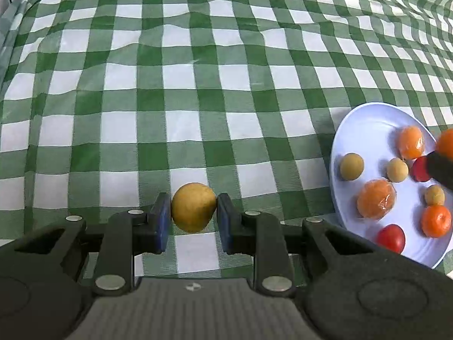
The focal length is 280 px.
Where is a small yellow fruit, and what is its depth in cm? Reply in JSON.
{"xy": [193, 202], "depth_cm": 13.8}
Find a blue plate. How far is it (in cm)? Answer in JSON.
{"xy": [369, 132], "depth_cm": 28.2}
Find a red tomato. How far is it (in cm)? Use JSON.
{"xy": [390, 237], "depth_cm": 20.7}
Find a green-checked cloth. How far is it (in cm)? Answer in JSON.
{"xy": [199, 29], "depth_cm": 33.3}
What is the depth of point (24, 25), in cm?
31.7
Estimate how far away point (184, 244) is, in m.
0.22
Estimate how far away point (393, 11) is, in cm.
41.5
